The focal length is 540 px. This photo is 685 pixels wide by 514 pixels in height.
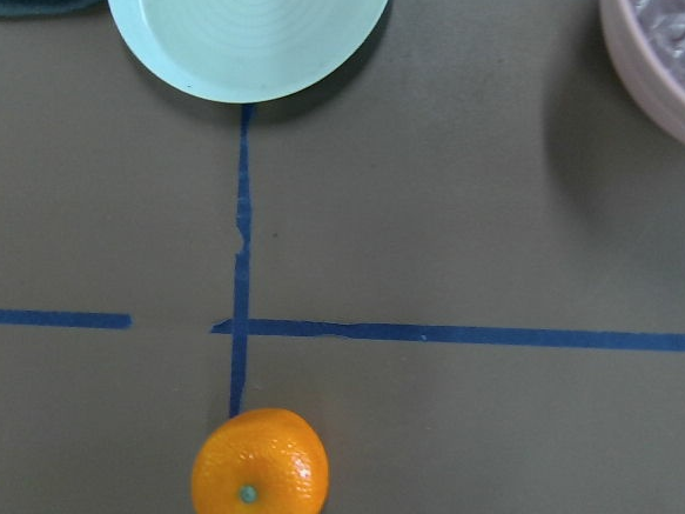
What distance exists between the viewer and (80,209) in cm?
35.8

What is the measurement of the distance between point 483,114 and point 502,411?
0.581 feet

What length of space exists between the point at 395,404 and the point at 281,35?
23.9cm

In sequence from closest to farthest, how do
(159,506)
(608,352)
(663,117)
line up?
(663,117), (608,352), (159,506)

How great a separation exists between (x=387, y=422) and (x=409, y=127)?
18.0 centimetres

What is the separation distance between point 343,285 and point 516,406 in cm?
12.4

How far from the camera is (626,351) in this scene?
12.30 inches

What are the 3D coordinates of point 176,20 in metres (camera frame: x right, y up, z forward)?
(-0.108, 0.154, 0.350)

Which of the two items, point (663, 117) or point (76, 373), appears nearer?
point (663, 117)

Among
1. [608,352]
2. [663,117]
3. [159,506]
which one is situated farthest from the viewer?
[159,506]

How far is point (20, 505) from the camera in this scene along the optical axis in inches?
14.00

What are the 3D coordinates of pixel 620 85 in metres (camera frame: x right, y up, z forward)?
(0.164, 0.101, 0.317)

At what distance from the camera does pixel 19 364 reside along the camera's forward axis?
36.0 centimetres

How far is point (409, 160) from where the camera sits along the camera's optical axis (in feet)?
1.089

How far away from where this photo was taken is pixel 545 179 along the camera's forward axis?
1.054 ft

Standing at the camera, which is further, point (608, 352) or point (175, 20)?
point (175, 20)

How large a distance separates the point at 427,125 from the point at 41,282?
0.271m

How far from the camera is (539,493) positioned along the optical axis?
1.033ft

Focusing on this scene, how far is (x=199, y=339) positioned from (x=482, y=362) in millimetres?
175

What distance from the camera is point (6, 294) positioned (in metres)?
0.363

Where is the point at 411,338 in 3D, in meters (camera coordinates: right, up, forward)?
(0.042, -0.049, 0.327)

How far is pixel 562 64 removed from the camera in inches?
12.69
